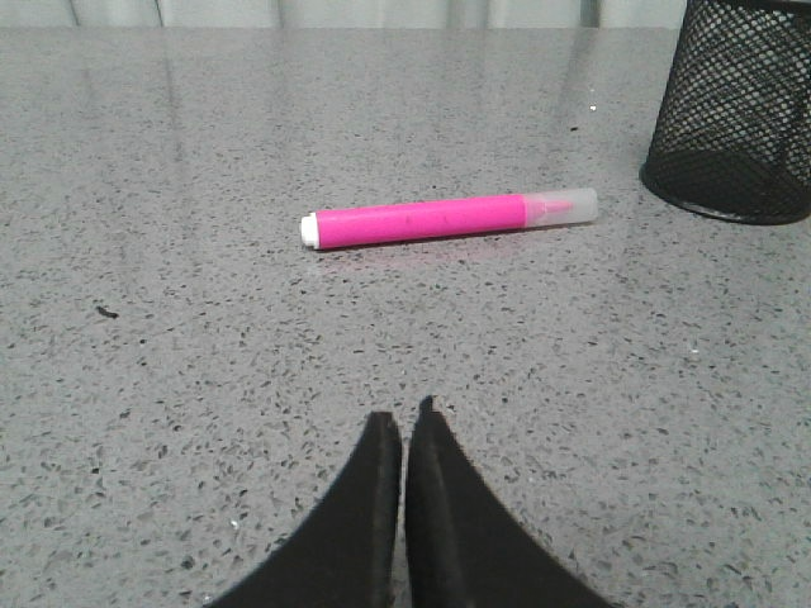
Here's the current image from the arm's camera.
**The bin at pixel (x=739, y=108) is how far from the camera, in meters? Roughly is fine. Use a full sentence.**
The camera is separated from the bin at pixel (x=739, y=108) by 0.26 m.

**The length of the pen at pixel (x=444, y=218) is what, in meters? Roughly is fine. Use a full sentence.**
Tip to tip, the pen at pixel (x=444, y=218) measures about 0.13 m.

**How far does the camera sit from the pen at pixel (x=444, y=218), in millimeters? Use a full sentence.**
From the lens, the pen at pixel (x=444, y=218) is about 265 mm away.

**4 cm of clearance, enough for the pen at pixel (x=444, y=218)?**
yes

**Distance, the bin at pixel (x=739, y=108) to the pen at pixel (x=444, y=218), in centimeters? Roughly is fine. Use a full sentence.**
The actual distance between the bin at pixel (x=739, y=108) and the pen at pixel (x=444, y=218) is close to 13 cm.

